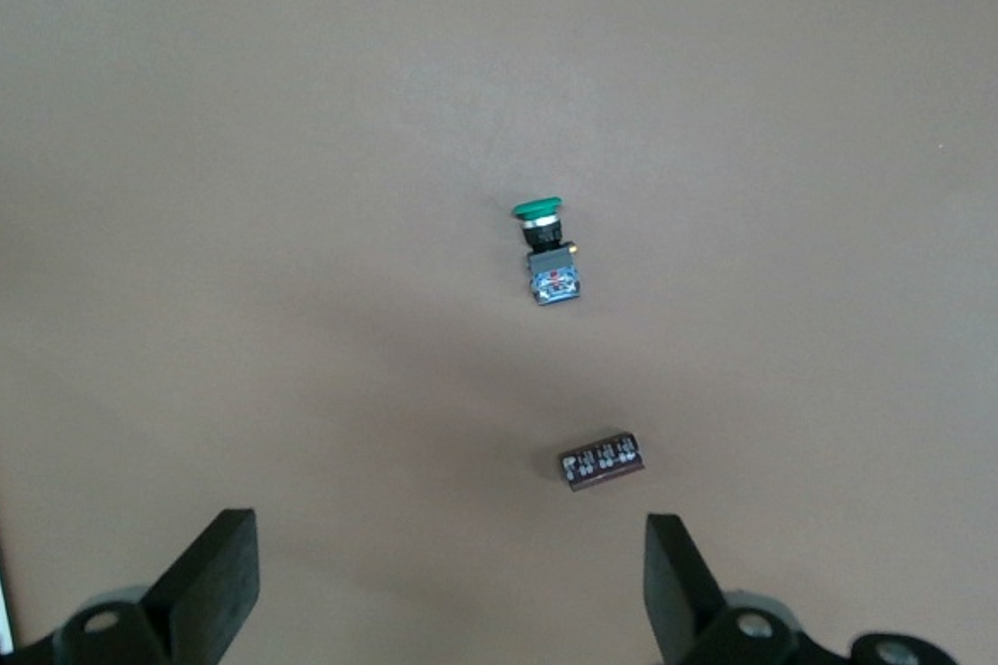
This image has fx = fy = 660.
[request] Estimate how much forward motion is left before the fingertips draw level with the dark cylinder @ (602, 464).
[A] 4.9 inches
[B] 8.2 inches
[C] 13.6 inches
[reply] [C]
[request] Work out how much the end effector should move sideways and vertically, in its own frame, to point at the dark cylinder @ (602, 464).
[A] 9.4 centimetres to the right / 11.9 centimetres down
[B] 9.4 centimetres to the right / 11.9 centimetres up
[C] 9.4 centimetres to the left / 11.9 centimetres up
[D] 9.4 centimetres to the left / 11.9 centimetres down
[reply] [A]
